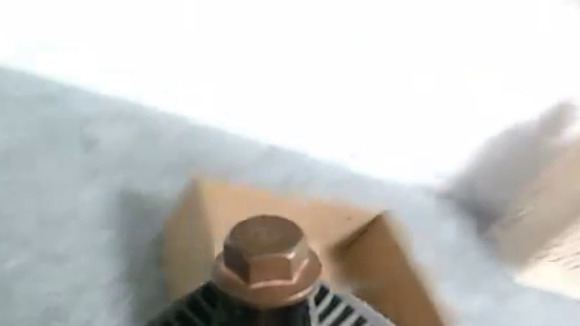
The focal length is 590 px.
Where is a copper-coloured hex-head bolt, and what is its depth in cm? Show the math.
Pixel: (266, 265)
Opposite edges: (227, 240), (313, 286)
Apparent size = √((313 - 227)² + (286 - 240)²) = 98 px
Actual size ≈ 1.9 cm
Distance from the camera = focal length · actual size / apparent size = 590 · 1.9 / 98 = 11.4 cm
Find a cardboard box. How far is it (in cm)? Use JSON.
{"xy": [364, 257], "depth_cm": 43.9}
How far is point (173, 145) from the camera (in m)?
0.45
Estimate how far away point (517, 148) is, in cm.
63.5
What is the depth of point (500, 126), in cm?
60.4
